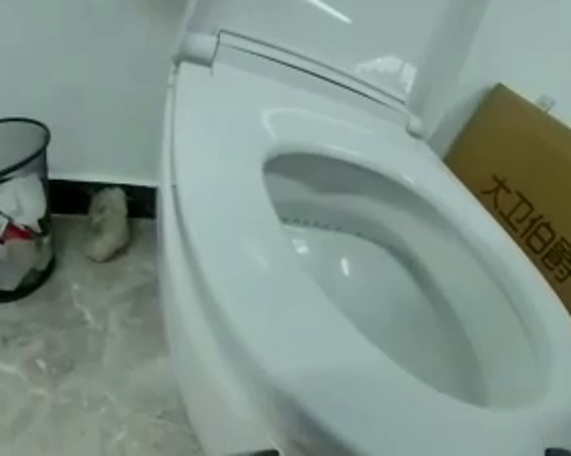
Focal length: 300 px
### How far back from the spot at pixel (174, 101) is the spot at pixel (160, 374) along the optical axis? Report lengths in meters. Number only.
0.251

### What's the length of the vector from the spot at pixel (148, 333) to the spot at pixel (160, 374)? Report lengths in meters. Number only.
0.090

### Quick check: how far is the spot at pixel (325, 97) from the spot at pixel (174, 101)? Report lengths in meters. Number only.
0.218

